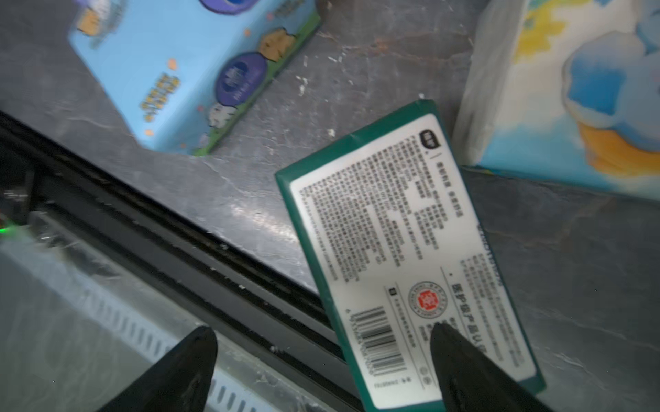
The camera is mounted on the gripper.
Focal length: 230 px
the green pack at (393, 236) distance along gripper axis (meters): 0.03
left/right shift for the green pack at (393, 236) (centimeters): 3 right
